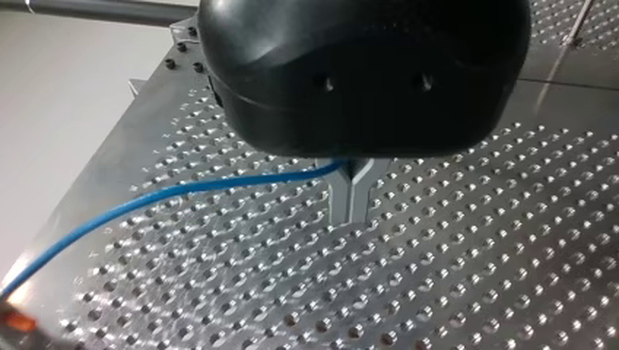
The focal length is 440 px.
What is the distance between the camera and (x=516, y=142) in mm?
376

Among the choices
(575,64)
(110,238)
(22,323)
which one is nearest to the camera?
(22,323)

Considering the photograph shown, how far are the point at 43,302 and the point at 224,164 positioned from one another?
0.155 metres

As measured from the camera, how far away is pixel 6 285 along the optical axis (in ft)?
0.946

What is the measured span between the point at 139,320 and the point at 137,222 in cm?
7.7

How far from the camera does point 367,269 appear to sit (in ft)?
0.969

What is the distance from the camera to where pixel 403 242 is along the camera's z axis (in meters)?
0.308

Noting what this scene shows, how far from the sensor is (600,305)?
10.95 inches

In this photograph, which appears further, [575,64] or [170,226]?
[575,64]

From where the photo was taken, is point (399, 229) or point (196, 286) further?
point (399, 229)

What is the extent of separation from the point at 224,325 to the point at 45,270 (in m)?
0.129

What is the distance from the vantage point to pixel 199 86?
0.423m

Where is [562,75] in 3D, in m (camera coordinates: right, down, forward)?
(0.243, -0.107, 0.434)

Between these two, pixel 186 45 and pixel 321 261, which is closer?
pixel 321 261

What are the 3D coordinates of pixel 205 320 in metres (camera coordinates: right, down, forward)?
(-0.067, 0.084, 0.274)

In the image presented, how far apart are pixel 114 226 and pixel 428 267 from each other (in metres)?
0.221

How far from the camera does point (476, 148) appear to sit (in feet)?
1.209

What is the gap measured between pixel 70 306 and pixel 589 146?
40.6cm

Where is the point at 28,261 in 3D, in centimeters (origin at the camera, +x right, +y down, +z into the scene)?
(-19.1, 5.2, 29.9)

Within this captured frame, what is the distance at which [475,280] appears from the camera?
28.9 centimetres

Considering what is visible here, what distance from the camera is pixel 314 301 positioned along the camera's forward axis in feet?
0.920

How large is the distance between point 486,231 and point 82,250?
0.282 m

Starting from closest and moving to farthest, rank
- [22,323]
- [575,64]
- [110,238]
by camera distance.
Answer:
[22,323] < [110,238] < [575,64]
